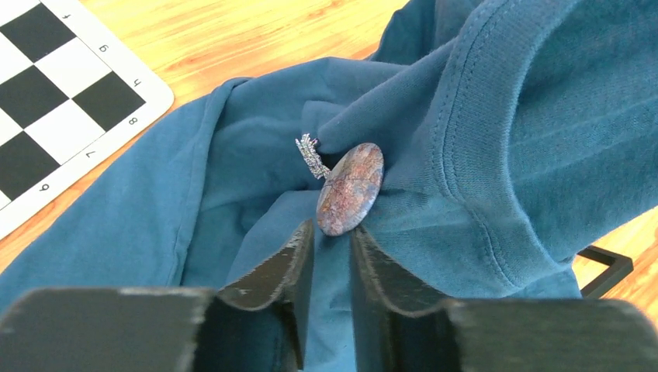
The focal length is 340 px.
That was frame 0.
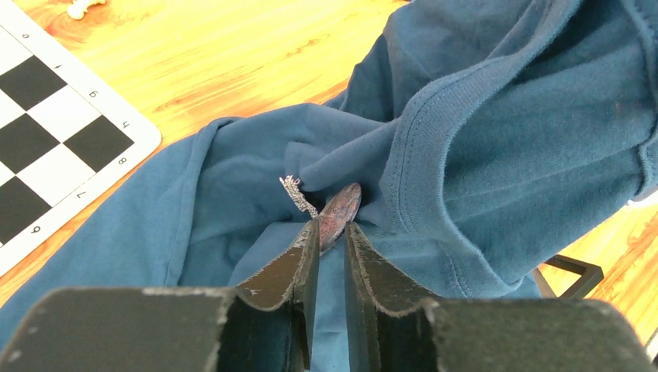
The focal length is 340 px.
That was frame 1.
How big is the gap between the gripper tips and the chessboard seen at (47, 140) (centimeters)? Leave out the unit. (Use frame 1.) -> 25.4
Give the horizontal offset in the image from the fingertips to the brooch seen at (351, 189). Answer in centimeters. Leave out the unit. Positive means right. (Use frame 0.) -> +0.8
